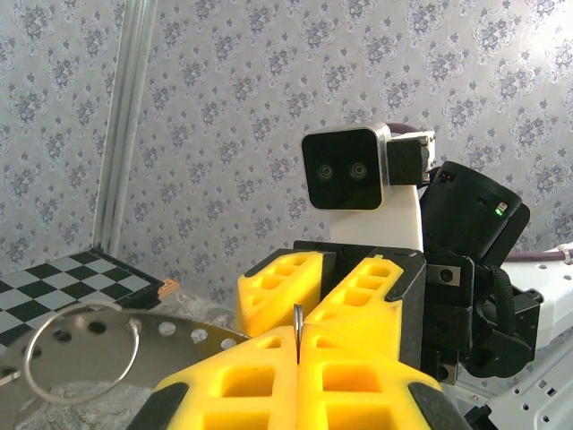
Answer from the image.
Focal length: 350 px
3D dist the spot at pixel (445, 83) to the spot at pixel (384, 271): 579 millimeters
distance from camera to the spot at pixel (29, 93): 569 millimeters
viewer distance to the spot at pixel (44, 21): 553 millimeters
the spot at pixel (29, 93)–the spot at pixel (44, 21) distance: 115 millimeters
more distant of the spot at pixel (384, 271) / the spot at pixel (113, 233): the spot at pixel (113, 233)
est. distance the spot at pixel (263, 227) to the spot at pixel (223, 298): 199 millimeters
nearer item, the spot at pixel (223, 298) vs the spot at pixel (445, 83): the spot at pixel (445, 83)
